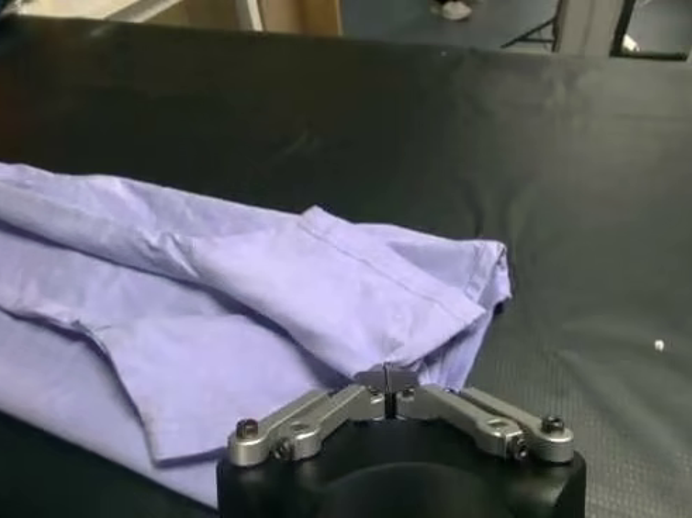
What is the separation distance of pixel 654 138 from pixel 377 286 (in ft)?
1.033

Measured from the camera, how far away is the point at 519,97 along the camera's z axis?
488mm

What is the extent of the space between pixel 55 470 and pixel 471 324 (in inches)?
9.81

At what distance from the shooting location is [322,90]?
0.546 m

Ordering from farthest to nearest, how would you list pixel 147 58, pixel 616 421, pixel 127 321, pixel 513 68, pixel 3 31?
1. pixel 3 31
2. pixel 147 58
3. pixel 513 68
4. pixel 127 321
5. pixel 616 421

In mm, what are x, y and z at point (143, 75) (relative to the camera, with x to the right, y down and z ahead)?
(-271, -246, 632)

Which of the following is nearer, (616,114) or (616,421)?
(616,421)

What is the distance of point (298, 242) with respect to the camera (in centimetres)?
33.2

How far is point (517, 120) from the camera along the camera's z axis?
0.458m

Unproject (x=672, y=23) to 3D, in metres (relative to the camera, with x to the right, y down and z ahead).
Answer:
(1.715, -1.236, 2.366)

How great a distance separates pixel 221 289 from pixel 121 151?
0.272 m

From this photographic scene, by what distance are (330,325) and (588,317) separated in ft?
0.537

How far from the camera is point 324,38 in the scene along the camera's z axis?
656mm

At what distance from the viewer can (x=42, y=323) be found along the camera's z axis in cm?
31.6

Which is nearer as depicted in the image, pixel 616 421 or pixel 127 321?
pixel 616 421

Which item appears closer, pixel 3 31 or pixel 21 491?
pixel 21 491

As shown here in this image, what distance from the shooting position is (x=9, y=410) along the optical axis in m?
0.284

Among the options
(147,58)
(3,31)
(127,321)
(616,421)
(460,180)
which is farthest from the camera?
(3,31)

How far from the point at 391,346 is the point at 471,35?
106.66 inches

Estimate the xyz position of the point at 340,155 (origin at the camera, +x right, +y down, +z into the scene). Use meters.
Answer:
(-0.005, -0.099, 0.446)

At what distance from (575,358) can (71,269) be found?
0.355m

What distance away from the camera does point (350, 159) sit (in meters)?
0.441

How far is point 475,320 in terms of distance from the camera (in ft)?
0.898
